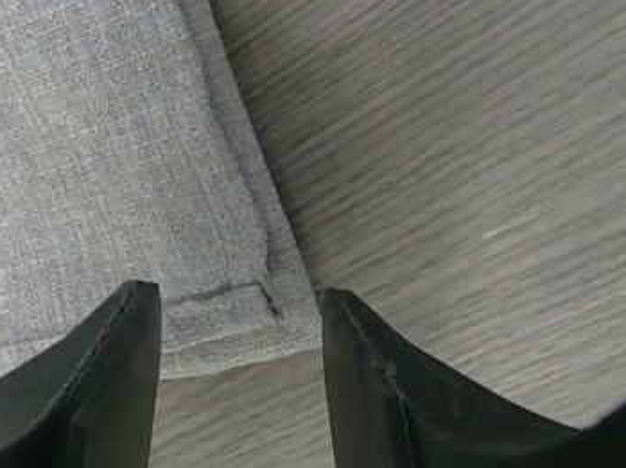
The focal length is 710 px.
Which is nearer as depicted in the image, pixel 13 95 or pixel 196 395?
pixel 13 95

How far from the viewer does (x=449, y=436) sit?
0.072 meters

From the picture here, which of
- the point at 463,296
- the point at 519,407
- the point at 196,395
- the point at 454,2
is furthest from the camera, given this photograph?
the point at 196,395

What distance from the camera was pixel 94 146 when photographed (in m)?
0.156

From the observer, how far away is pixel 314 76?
0.148 m

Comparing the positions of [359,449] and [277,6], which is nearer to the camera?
[359,449]

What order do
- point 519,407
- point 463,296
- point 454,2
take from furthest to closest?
point 463,296
point 454,2
point 519,407

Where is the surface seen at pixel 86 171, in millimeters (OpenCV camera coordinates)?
(-52, -15, 159)

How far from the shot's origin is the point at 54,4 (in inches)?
5.74

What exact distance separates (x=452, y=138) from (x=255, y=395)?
0.081 metres

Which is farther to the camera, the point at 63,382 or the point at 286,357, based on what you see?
the point at 286,357

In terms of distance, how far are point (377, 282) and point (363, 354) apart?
0.060 meters

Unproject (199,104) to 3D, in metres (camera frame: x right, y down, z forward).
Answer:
(-0.025, -0.028, 0.151)

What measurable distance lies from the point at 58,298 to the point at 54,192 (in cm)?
2.7

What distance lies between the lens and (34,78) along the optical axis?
15.2 cm

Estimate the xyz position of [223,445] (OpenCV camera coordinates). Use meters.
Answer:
(-0.024, 0.057, 0.188)

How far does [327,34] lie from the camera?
14.5 cm

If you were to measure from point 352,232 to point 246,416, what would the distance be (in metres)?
0.059

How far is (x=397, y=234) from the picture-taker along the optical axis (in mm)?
159

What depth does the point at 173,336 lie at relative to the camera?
168mm

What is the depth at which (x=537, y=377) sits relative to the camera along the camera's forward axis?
0.552 ft

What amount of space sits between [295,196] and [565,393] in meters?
0.078

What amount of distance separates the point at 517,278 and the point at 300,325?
0.163 ft
